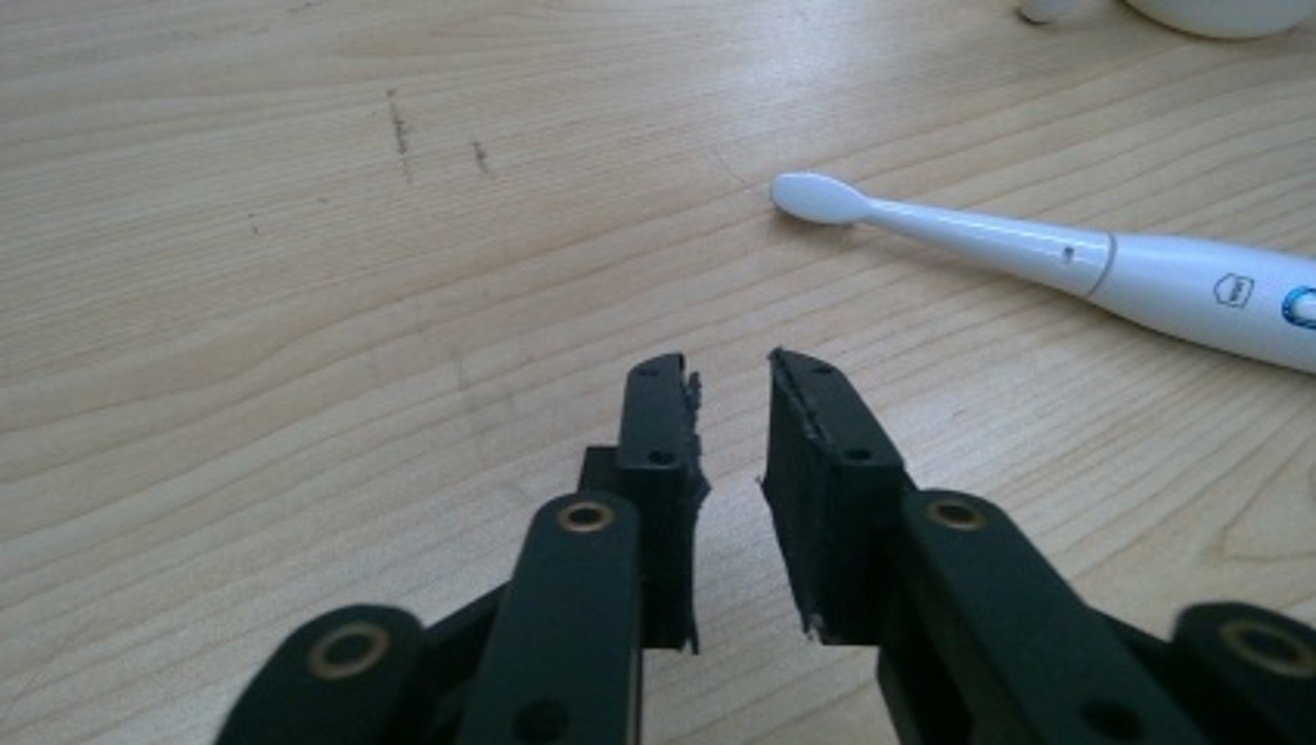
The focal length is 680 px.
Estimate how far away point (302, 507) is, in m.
0.143
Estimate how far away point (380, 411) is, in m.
0.154
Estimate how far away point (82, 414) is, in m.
0.153
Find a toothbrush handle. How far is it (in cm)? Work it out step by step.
Location: (1221, 296)
Edges: (1198, 344), (1222, 247)
Size in the image = √((1222 − 1198)² + (344 − 247)²) = 100 px
True size ≈ 2.3 cm
Distance = focal length × true size ÷ size in the image = 680 × 2.3 ÷ 100 = 15.6 cm
